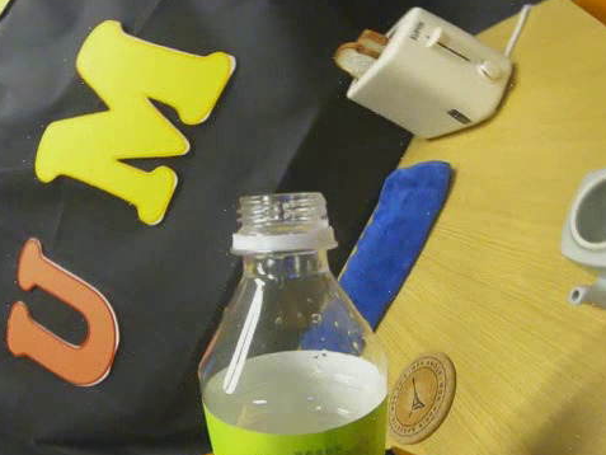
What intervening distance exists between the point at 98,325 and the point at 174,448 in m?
0.35

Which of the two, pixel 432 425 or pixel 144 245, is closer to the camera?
pixel 432 425

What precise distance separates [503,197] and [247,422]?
1.088 ft

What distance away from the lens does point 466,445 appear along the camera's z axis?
204 millimetres

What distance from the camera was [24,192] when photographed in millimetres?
631

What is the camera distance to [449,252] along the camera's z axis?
376 millimetres

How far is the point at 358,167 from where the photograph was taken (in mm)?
647

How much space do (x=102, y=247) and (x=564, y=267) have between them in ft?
2.18

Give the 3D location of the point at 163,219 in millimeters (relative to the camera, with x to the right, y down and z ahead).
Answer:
(-226, -20, 632)

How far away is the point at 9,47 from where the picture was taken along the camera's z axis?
56.8 centimetres

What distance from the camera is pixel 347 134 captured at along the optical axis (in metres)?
0.64

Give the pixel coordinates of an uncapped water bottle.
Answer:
(295, 383)

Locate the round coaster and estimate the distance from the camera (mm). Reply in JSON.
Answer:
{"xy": [421, 399], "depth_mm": 280}

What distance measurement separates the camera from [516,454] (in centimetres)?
16.5

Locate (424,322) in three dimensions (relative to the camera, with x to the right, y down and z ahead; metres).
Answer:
(0.110, 0.093, 0.341)

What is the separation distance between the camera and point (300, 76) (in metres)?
0.61

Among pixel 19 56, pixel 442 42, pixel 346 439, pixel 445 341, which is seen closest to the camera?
pixel 346 439

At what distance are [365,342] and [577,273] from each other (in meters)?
0.18

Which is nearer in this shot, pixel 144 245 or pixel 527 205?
pixel 527 205
